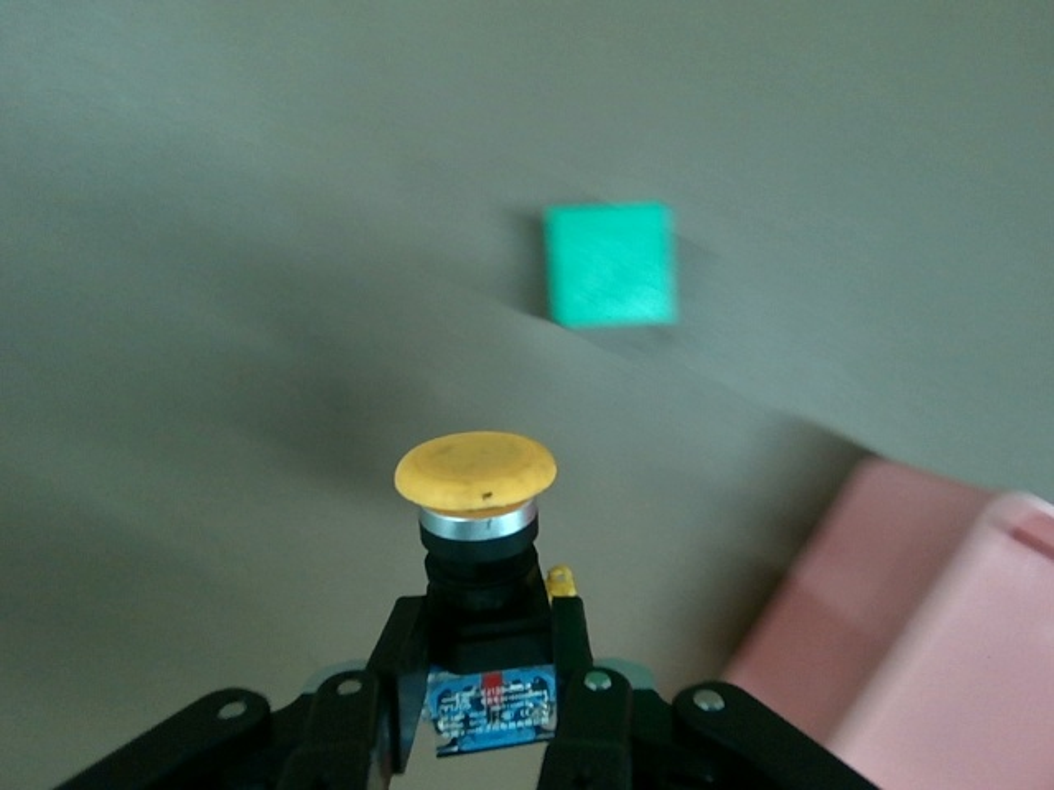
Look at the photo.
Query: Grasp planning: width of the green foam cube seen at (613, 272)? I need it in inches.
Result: 2.1in.
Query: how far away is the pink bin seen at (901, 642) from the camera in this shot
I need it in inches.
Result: 9.8in.
